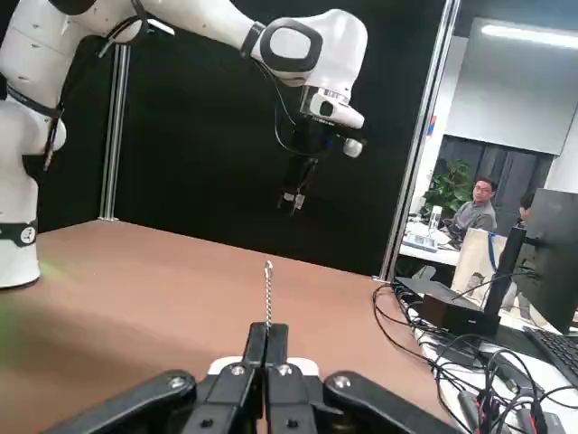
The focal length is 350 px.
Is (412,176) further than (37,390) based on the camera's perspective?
Yes

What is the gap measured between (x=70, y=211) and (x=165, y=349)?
2.926 ft

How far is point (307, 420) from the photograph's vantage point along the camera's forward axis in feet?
0.26

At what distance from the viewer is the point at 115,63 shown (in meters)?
1.34

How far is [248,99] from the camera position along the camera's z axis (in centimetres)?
132.5

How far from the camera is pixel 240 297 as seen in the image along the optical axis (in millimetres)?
977

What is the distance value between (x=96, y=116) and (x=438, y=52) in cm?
126.5

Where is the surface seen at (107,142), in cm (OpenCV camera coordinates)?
(-73.6, -30.6, 139.6)

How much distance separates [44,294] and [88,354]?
26.8cm

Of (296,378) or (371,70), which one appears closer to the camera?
(296,378)

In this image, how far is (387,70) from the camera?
1231mm

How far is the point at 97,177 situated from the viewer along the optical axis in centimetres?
139.4

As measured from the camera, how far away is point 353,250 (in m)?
1.37

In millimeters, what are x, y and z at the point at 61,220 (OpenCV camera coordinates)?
(-827, 6, 1257)

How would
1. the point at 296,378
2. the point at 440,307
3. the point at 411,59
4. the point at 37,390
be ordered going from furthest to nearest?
1. the point at 411,59
2. the point at 440,307
3. the point at 37,390
4. the point at 296,378

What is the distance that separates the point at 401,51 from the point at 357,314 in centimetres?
90.6

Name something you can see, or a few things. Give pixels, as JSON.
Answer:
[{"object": "upright test tube brush", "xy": [268, 297]}]

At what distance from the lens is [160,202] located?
4.763ft
